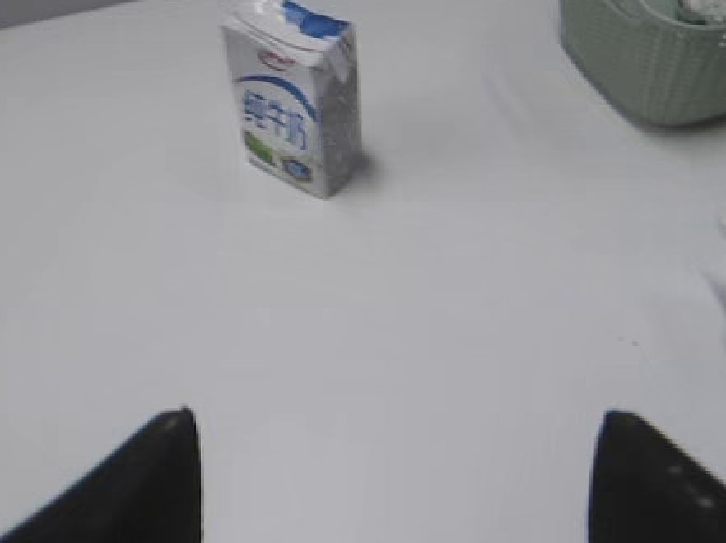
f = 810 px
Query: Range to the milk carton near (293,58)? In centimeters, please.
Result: Close to 40.5cm.
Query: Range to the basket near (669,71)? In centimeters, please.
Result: Close to 45.0cm.
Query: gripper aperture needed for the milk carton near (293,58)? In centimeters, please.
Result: Just about 6.8cm.
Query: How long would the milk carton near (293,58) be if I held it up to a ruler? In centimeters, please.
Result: Around 10.5cm long.
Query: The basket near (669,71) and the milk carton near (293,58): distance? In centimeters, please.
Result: My estimate is 20.8cm.
